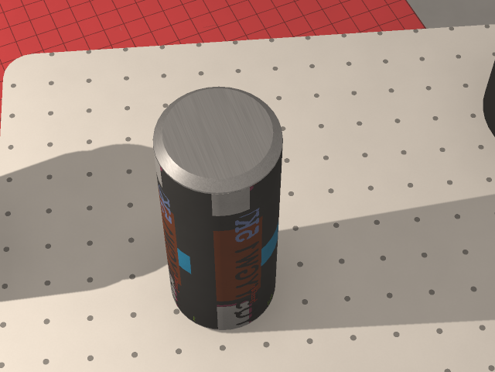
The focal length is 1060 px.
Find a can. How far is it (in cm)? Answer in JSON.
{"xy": [220, 204], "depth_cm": 42.6}
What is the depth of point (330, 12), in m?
0.645
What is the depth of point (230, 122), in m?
0.433
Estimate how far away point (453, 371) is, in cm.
51.8
